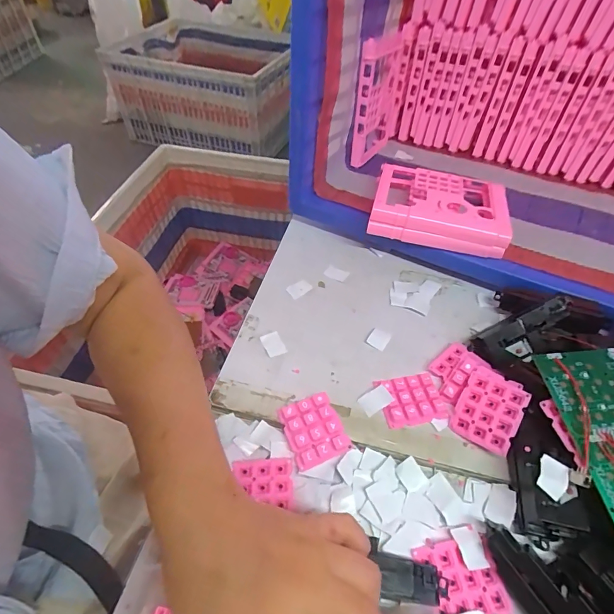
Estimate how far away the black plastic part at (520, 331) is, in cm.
38.7
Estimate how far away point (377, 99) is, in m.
0.581
